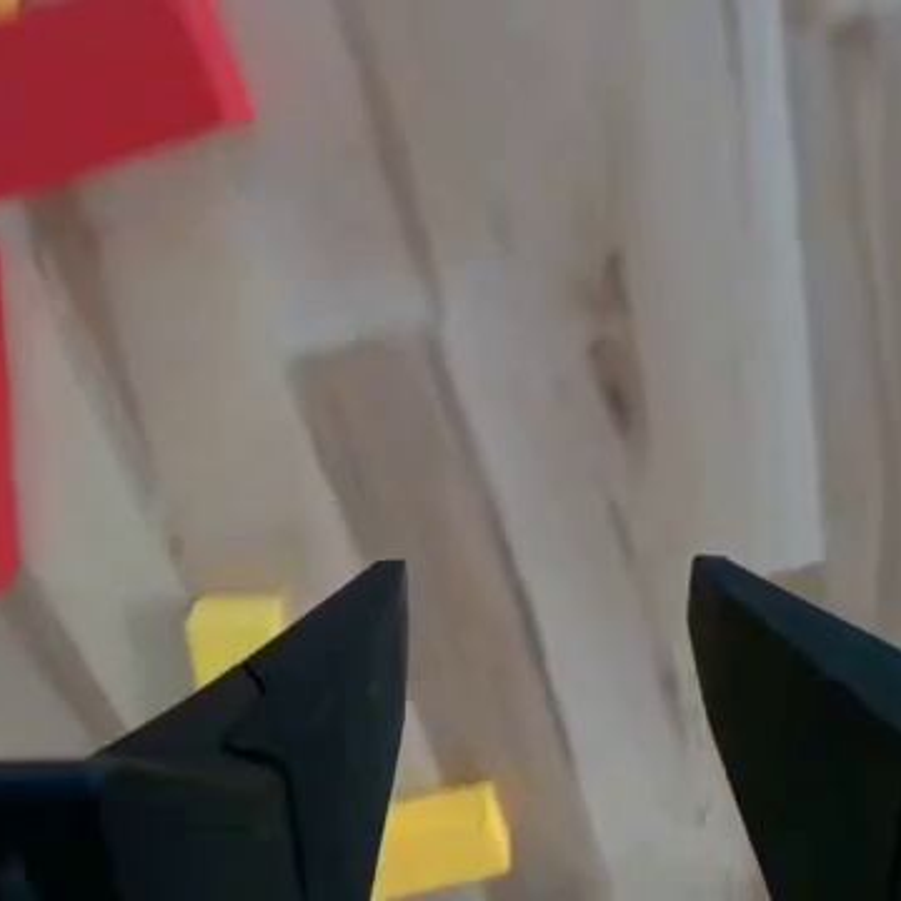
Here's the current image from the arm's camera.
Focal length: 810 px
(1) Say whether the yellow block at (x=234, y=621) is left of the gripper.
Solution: yes
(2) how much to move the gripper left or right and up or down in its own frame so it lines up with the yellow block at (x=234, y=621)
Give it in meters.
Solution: left by 0.080m, down by 0.068m
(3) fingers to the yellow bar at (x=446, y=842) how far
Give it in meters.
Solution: ~0.191m
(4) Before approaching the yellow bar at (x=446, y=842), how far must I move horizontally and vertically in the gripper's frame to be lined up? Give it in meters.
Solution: left by 0.022m, down by 0.157m
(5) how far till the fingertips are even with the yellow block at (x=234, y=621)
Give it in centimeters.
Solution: ~9.9cm
